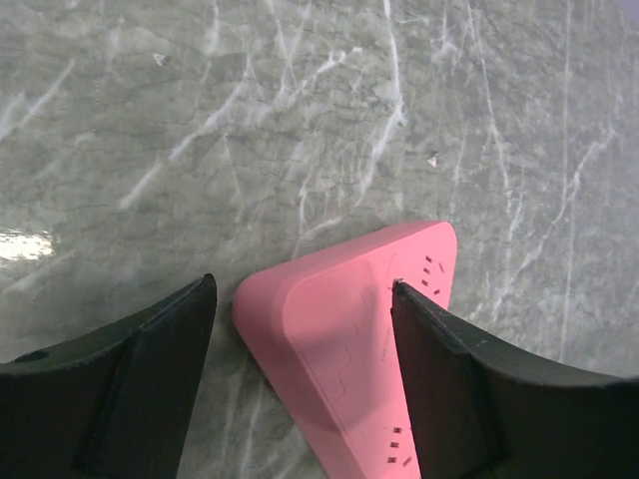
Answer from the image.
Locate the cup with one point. The camera can't see the cup from here.
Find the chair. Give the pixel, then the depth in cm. I don't see any chair in this image.
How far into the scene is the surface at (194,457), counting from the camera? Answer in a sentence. The distance between the lens and the surface at (194,457) is 15.8 cm.
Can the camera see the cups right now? Nope
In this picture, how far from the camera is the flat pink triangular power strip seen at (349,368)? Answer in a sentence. The depth of the flat pink triangular power strip seen at (349,368) is 15.5 cm.
